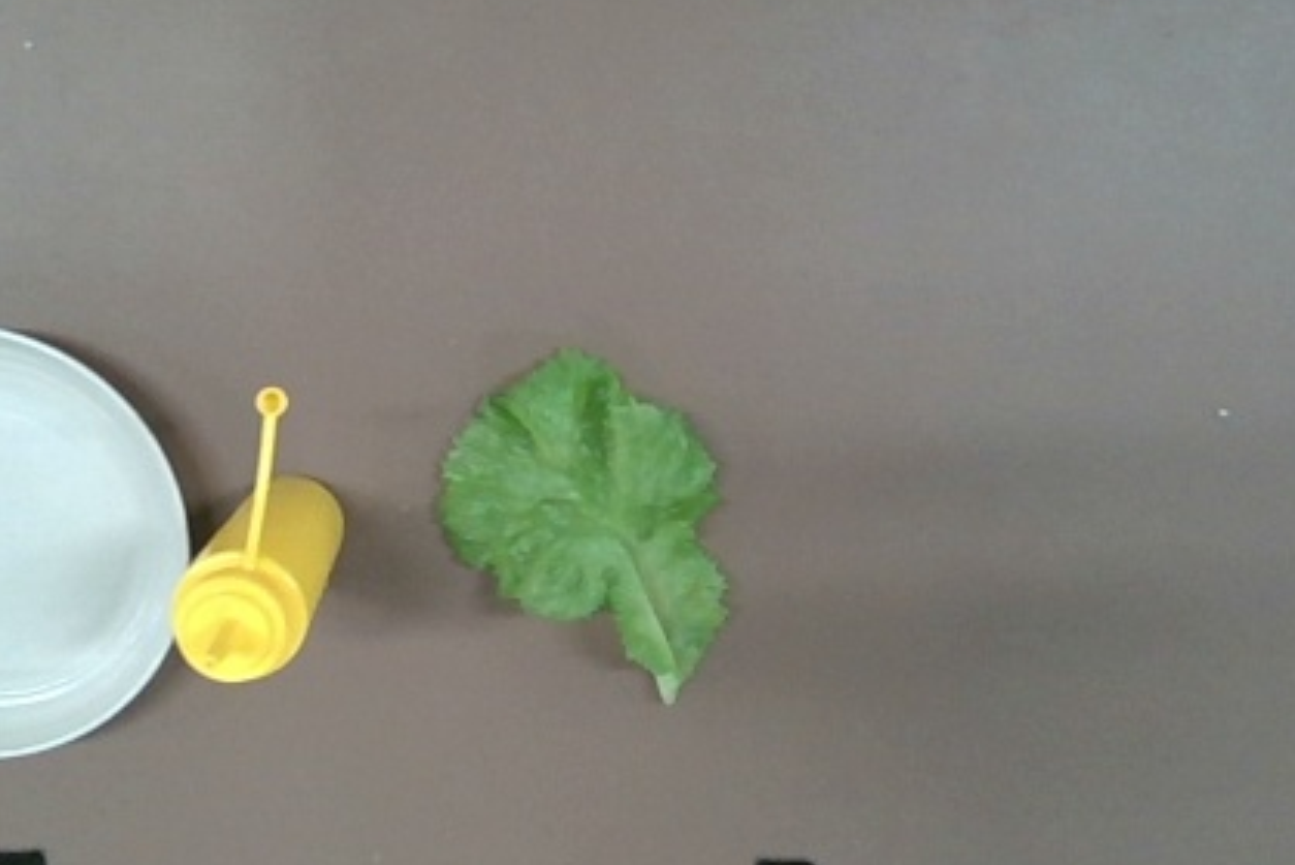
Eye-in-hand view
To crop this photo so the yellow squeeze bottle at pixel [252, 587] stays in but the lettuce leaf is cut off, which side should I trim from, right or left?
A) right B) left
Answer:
A) right
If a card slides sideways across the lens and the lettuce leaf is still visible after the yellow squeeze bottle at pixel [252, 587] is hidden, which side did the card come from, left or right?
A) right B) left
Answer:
B) left
